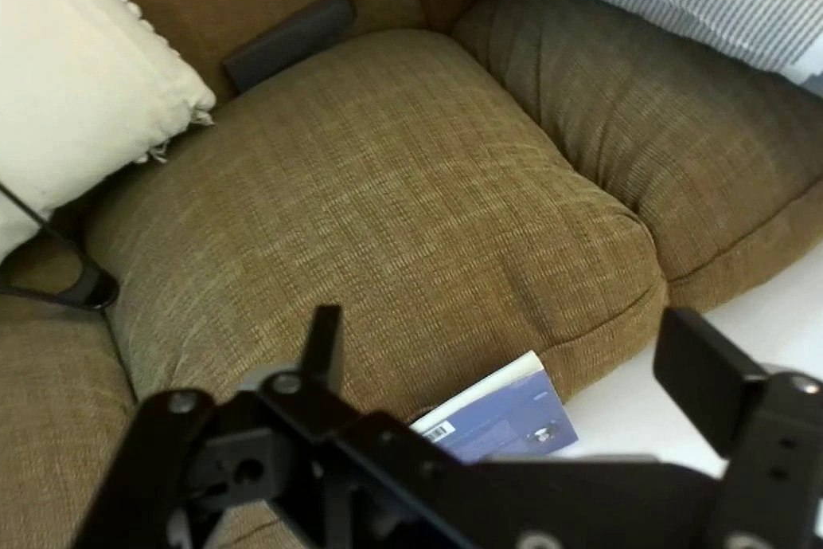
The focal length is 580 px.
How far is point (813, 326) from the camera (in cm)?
65.3
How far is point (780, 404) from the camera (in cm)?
10.8
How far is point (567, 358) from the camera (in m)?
0.545
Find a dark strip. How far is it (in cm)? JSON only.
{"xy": [292, 39], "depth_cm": 73.0}
